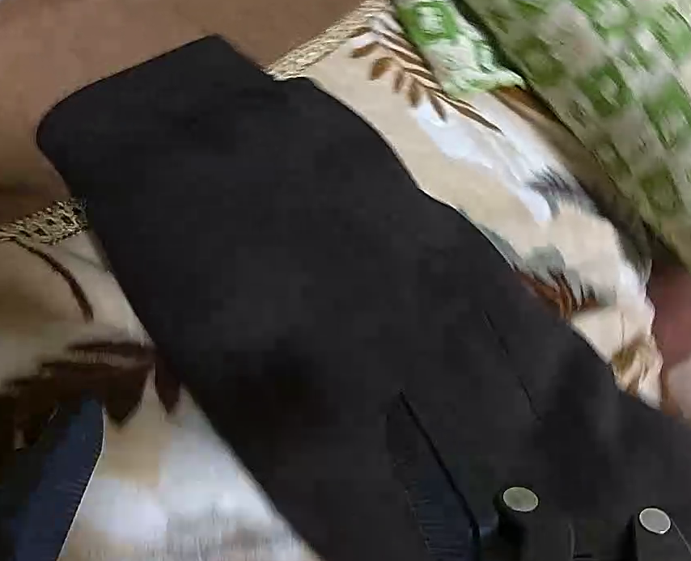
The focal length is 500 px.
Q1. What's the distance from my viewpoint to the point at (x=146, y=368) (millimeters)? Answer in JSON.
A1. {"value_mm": 150}

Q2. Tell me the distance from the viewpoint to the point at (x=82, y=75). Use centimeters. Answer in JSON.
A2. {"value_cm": 18.7}

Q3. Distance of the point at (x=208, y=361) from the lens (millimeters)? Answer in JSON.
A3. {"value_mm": 162}

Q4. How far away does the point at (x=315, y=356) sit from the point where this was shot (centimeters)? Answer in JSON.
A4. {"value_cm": 17.9}

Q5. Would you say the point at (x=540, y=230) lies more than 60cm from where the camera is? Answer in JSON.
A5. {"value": false}

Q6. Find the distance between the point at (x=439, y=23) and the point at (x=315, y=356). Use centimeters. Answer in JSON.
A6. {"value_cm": 30.1}

